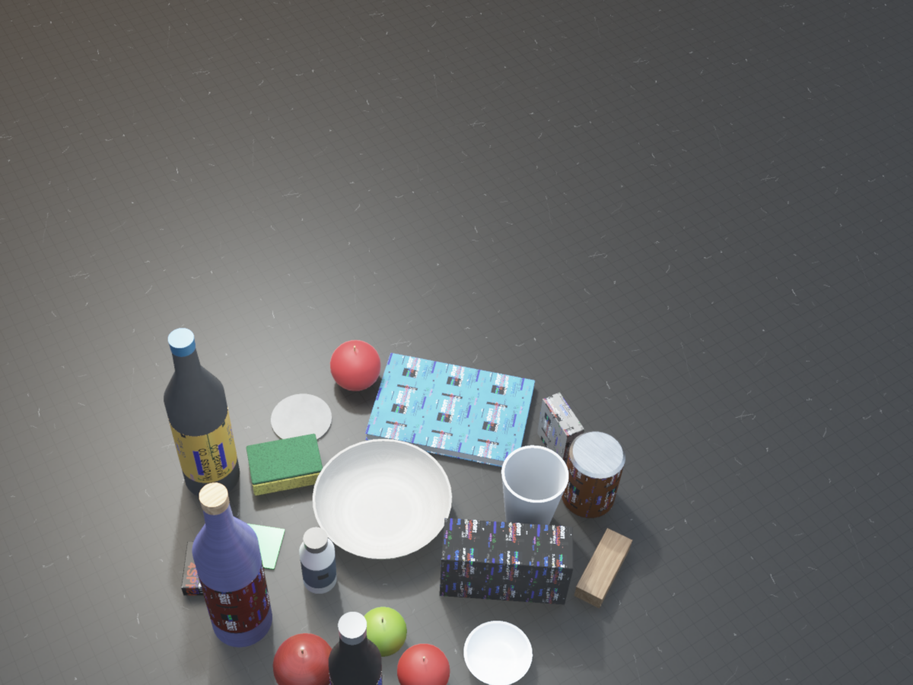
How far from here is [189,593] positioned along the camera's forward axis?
59.33 inches

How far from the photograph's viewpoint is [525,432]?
1.692 m

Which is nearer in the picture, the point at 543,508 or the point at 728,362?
the point at 543,508

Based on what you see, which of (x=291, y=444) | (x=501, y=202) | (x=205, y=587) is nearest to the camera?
(x=205, y=587)

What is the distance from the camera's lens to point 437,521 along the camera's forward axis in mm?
1569

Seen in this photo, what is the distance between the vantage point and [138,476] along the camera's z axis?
162.2 cm

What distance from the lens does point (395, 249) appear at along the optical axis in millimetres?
1909

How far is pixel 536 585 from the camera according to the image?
1.488 metres

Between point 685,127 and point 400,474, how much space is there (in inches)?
35.57

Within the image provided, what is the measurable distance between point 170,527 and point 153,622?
13.6 cm

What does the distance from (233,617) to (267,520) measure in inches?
7.93

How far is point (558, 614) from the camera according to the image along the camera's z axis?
4.974 ft

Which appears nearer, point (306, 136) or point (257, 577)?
point (257, 577)

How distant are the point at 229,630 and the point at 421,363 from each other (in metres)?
0.499

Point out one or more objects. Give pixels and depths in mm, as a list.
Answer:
- cup (532, 482): 1590 mm
- sponge (284, 463): 1604 mm

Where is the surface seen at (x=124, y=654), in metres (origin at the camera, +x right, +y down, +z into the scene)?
(-0.413, 0.387, 1.460)

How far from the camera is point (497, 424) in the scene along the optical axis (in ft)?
5.510

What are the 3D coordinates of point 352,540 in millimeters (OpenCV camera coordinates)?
(-138, 262, 1562)
